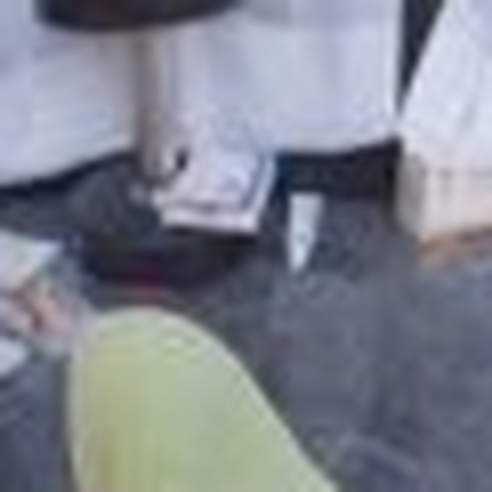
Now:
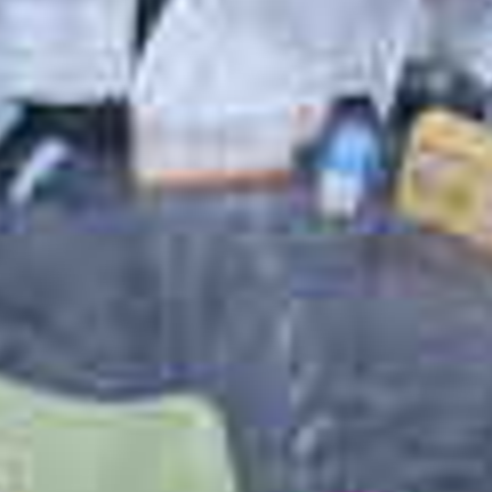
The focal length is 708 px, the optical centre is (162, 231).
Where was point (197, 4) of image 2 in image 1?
[463, 26]
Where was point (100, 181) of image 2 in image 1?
[373, 237]
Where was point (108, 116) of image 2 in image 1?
[370, 161]
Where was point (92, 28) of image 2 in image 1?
[358, 60]
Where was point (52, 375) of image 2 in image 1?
[425, 484]
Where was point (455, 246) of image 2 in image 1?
out of view
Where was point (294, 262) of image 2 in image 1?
out of view
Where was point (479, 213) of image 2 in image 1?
out of view
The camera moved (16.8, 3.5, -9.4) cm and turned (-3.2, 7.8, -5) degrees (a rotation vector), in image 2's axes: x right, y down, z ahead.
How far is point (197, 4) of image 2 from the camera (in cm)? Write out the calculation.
Same point in image 1: (463, 26)
Lens distortion: too large to triangulate
Depth ≈ 69.1 cm
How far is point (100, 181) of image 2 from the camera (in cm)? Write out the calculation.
Same point in image 1: (373, 237)
Lens distortion: too large to triangulate
Depth ≈ 71.7 cm
